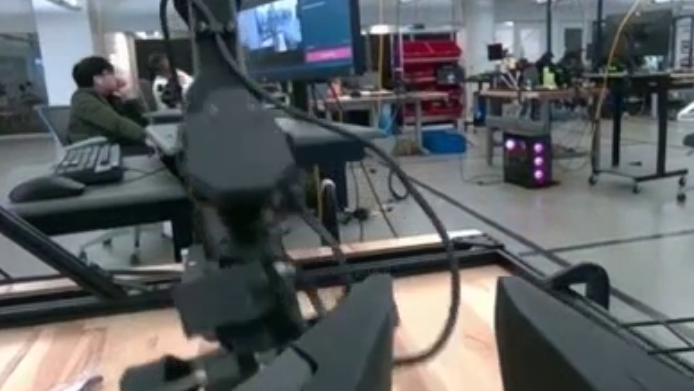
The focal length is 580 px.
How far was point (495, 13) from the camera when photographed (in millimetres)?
5692

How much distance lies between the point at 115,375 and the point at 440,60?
215.43 inches

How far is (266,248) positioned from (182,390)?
0.359ft

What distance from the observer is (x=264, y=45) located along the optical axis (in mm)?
1277

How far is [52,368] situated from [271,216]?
1.147 feet

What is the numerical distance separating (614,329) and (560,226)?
3.411 m

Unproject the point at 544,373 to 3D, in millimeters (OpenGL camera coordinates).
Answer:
(27, -24, -77)

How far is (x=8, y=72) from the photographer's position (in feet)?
18.009

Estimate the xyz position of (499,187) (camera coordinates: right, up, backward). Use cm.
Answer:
(131.6, 7.0, -494.1)

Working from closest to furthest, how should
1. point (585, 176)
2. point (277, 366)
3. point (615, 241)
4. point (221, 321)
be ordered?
point (277, 366), point (221, 321), point (615, 241), point (585, 176)

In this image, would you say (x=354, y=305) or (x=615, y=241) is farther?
(x=615, y=241)

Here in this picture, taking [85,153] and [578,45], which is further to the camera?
[578,45]

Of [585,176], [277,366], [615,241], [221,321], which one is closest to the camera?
[277,366]

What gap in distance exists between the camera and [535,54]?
572.9cm

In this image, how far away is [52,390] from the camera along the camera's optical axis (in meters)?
0.556

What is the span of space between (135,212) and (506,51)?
5149mm

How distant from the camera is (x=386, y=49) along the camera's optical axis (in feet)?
18.813

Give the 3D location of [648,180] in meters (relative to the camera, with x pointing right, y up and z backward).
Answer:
(2.539, 0.129, -4.728)

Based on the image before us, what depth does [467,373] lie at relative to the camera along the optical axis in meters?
0.530

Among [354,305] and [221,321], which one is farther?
[221,321]

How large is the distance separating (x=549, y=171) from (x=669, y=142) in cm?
139.7

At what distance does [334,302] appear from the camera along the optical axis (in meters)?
0.719

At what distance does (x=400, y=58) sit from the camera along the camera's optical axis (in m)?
5.709
